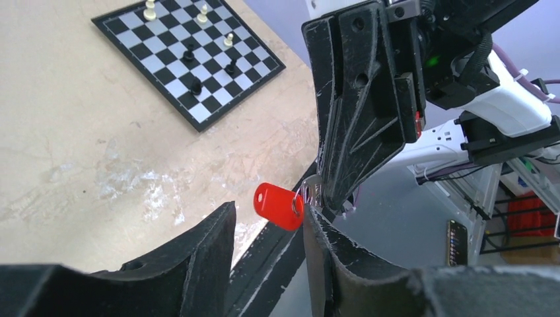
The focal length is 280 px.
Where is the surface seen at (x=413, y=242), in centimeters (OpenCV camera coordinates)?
(35.7, 22.5, 78.3)

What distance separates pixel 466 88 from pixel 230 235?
0.27 m

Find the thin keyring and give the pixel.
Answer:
(297, 203)

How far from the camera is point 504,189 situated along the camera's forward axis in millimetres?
2306

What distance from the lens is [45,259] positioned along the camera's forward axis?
0.44 meters

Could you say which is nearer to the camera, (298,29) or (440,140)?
(440,140)

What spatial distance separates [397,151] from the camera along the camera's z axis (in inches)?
7.97

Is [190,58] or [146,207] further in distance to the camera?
[190,58]

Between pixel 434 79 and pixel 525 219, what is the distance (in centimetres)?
253.3

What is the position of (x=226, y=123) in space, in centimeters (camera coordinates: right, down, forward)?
(-13.4, -8.5, 65.4)

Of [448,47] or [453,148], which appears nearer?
[448,47]

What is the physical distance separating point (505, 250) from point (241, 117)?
7.916 feet

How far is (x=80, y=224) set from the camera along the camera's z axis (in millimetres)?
471

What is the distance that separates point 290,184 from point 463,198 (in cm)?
65.7

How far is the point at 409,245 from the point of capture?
2.534 feet

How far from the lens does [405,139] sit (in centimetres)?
20.6

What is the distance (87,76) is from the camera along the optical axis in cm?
55.1

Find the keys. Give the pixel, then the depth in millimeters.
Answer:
(279, 205), 169 millimeters

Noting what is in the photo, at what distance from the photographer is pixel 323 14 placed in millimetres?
195
